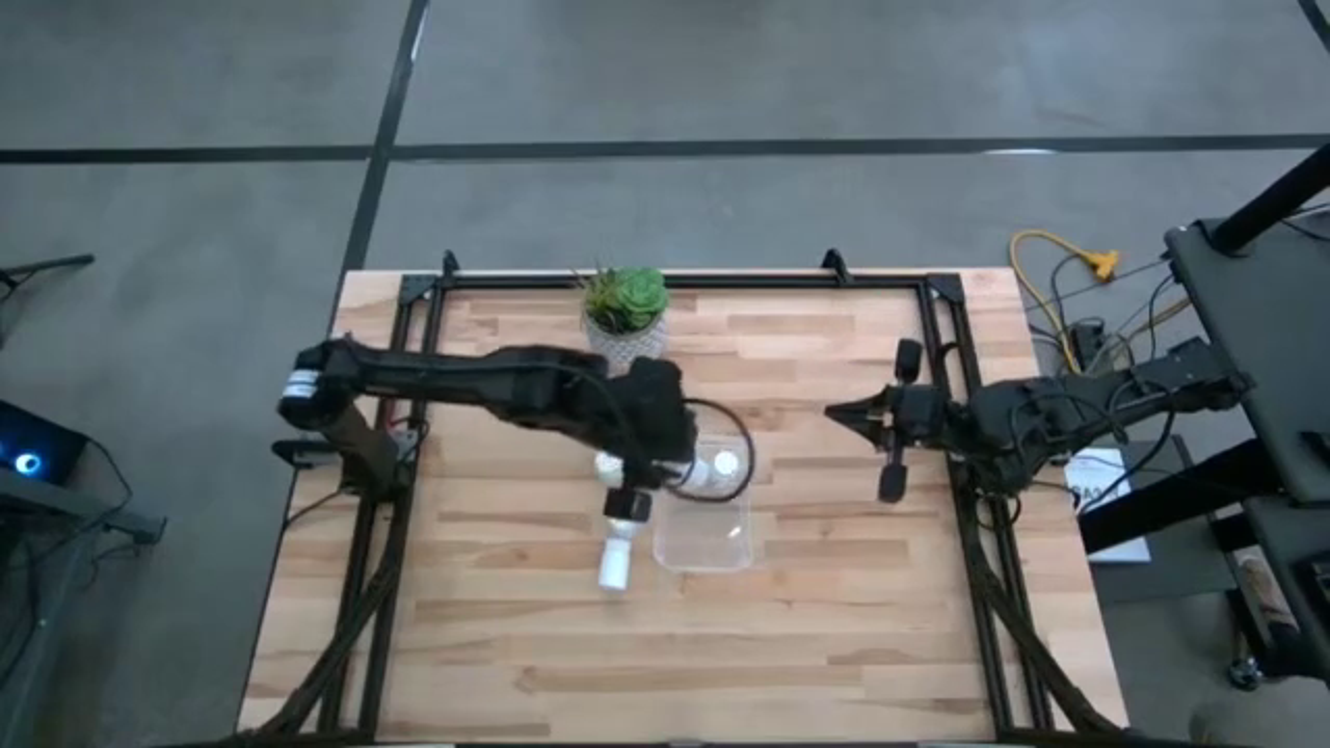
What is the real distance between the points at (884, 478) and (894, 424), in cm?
7.4
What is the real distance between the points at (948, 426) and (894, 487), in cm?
9.0
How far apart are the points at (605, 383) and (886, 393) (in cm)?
33.4
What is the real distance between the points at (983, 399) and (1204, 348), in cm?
30.5
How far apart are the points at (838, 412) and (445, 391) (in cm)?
44.2
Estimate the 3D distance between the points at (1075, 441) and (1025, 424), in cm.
11.5
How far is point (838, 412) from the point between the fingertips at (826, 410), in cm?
1.8
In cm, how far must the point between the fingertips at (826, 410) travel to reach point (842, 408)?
2.1
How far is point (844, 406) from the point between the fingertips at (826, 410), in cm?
2.4
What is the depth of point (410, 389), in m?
0.62
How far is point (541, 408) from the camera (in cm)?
61.8
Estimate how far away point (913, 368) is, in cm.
75.5
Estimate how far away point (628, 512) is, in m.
0.71
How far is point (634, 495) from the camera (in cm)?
71.5
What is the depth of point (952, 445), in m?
0.73
